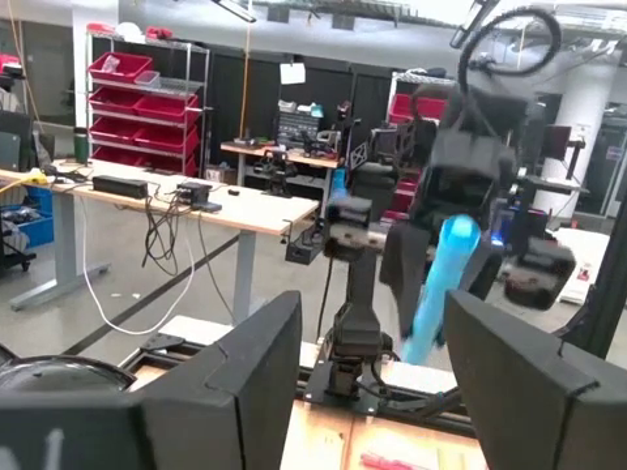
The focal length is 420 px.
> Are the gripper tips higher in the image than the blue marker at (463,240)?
No.
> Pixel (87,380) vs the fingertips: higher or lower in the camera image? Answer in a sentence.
Pixel (87,380) is lower in the camera image.
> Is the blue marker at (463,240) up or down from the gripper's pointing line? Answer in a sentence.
In gripper coordinates, the vertical direction toward the blue marker at (463,240) is down.
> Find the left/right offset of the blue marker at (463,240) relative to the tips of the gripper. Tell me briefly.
Roughly 6.3 centimeters right for the blue marker at (463,240).
